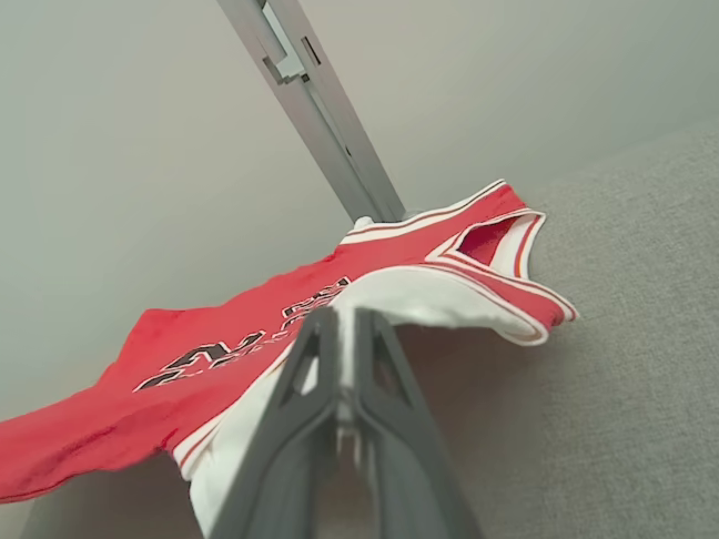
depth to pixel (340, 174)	736 mm
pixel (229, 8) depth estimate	621 mm
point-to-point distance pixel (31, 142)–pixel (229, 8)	341 mm
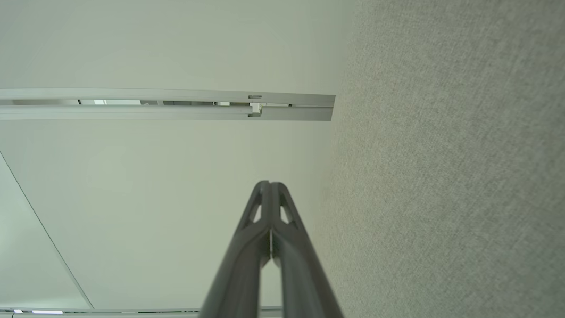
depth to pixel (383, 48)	258 mm
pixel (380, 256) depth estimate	257 mm
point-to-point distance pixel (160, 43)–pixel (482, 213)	536 mm
